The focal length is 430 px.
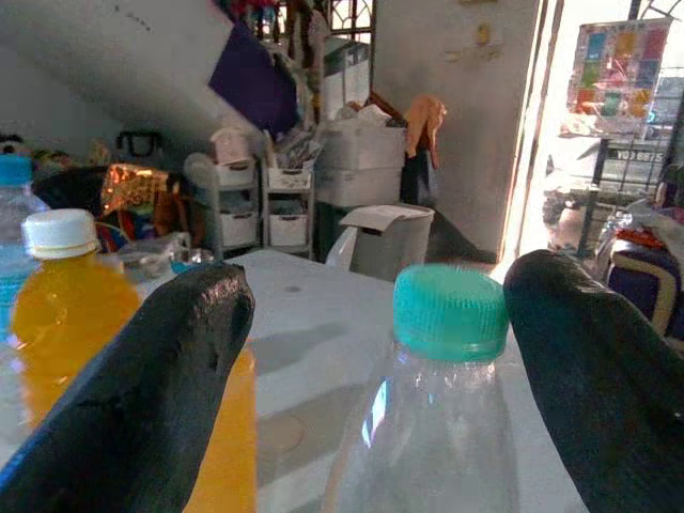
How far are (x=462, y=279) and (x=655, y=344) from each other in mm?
51

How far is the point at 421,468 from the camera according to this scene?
10.7 cm

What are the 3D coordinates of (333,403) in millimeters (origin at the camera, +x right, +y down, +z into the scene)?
(-7, 144, 404)

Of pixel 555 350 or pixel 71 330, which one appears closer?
pixel 555 350

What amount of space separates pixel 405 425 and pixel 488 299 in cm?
3.9

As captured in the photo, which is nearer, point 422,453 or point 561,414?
point 561,414

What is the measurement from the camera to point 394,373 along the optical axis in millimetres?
115

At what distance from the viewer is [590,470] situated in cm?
7.0

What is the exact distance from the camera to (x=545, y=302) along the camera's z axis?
0.262ft

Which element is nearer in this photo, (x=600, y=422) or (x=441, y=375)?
(x=600, y=422)

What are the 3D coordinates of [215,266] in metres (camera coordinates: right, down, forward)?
(-0.028, 0.004, 0.094)

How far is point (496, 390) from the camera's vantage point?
11.2 cm

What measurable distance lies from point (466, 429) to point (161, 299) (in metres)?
0.079

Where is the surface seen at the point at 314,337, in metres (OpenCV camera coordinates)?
(-0.033, 0.106, 0.522)

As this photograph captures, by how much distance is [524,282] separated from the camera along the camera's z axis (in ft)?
0.295

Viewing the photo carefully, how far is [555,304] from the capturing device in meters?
0.077

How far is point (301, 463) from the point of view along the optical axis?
331 millimetres

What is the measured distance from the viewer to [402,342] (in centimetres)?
11.3

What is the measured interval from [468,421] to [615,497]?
0.146 feet

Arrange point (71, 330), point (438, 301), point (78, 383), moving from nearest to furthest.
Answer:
point (78, 383) < point (438, 301) < point (71, 330)

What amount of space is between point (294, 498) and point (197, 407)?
273mm

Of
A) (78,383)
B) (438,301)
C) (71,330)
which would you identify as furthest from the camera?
(71,330)

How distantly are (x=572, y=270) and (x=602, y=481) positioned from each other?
1.45 inches
